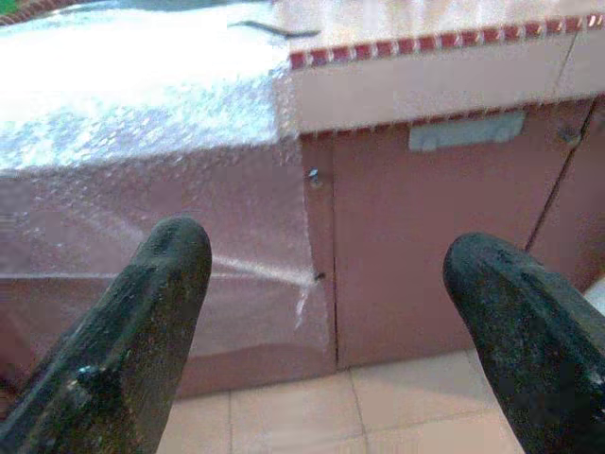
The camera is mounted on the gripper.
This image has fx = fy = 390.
Given pixel (165, 48) and pixel (331, 422), return the one closer to the camera. -> Pixel (165, 48).
Given pixel (162, 148) and pixel (206, 271), return the one closer to the camera. -> Pixel (206, 271).
Given pixel (509, 335) and pixel (509, 107), return the one closer to the camera. -> Pixel (509, 335).
Could you estimate how far pixel (270, 418) is from the camera in cm? -> 84.2 centimeters.
How far from pixel (509, 335) is pixel (165, 48) in cm? -> 35.5 centimeters.
